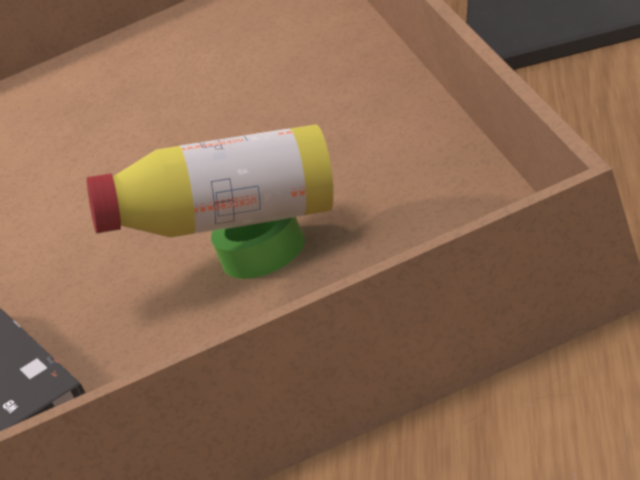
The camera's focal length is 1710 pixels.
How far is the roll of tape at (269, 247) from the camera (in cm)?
94.3
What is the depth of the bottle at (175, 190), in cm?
88.7
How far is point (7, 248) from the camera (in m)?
1.045
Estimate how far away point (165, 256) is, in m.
0.969
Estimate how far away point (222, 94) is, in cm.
112.6
